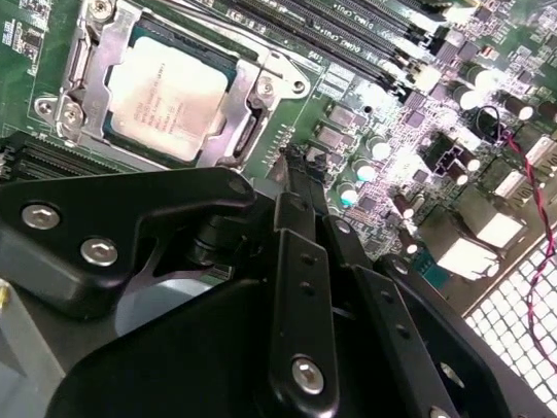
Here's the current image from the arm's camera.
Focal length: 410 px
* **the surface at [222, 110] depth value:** 6.7 inches
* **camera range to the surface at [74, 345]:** 2.5 inches
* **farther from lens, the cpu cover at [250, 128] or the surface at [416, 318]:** the cpu cover at [250, 128]
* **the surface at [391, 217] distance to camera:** 8.2 inches
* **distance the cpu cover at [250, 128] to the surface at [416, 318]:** 4.1 inches
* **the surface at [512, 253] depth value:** 7.2 inches
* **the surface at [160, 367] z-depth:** 2.4 inches
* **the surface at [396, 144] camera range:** 7.4 inches
